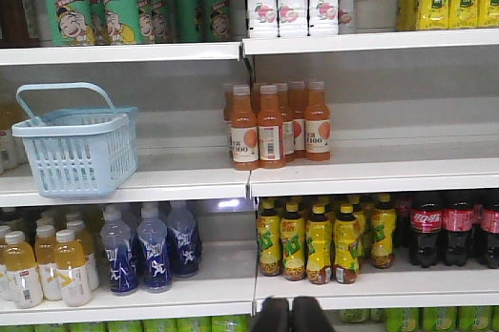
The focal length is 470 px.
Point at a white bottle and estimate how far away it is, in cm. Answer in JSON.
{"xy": [290, 24], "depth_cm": 100.8}
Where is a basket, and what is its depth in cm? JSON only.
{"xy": [80, 148], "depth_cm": 93.5}
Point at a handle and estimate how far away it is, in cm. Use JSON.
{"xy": [82, 85], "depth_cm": 92.2}
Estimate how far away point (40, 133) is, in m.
0.91
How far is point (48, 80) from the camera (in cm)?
128.9
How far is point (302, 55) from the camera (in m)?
1.29
